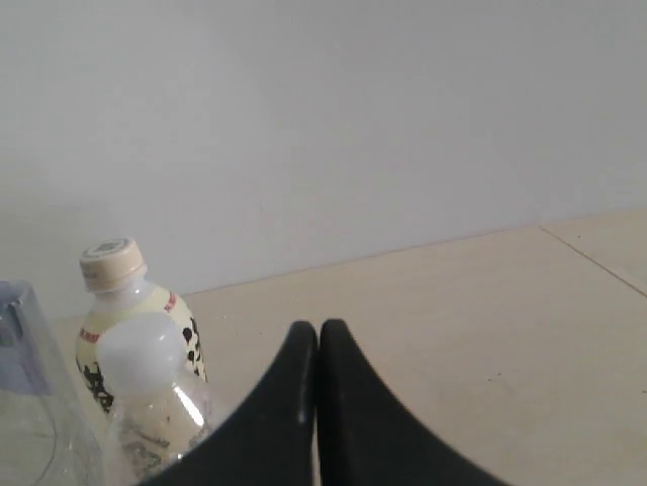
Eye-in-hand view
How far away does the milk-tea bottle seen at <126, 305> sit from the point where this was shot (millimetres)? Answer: 260 millimetres
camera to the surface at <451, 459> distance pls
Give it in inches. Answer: 2.6 inches
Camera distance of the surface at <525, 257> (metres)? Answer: 0.626 metres
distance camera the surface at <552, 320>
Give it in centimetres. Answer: 49.4 centimetres
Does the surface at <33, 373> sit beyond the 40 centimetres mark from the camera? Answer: no
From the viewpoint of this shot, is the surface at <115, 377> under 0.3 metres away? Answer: yes
